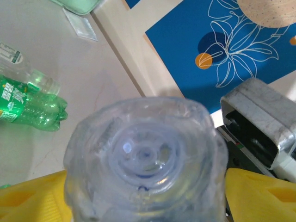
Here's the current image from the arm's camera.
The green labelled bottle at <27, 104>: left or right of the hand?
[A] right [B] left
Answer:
B
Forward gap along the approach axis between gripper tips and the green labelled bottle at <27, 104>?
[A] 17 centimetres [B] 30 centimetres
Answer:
A
